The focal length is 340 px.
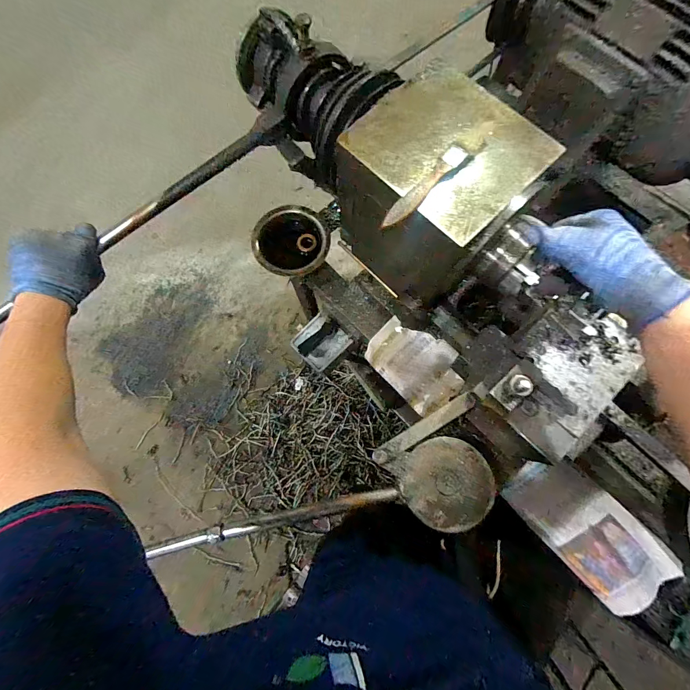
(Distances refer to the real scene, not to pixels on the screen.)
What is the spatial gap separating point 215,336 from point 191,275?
297 millimetres

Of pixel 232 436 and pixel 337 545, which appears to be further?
pixel 232 436

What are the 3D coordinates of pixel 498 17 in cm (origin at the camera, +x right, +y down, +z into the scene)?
(24.1, -51.3, 53.2)

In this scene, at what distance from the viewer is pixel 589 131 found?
0.448m

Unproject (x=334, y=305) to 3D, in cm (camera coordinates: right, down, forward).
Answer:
(-2.0, -7.5, 63.9)

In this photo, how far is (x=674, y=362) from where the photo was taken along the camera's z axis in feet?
0.811

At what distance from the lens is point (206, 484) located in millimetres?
1223

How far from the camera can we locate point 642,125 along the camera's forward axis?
454mm

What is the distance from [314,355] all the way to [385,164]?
381mm

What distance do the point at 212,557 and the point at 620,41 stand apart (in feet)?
5.147

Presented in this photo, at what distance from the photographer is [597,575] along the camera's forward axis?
49.4 cm

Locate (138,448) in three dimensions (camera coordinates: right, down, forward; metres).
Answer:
(-0.757, 0.379, 1.246)

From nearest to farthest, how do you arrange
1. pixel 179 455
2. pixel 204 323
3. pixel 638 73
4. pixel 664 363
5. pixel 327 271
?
pixel 664 363
pixel 638 73
pixel 327 271
pixel 179 455
pixel 204 323

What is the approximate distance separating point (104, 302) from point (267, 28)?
1355mm

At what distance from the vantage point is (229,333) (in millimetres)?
1374

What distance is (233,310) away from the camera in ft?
4.609

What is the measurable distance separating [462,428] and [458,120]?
341 mm

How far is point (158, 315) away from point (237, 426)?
61.6 centimetres

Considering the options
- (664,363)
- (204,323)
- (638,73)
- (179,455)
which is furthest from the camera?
(204,323)

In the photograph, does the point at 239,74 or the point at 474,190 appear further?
the point at 239,74

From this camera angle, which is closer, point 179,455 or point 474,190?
point 474,190

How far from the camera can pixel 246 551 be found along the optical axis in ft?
3.835

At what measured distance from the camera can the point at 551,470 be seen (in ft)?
1.679
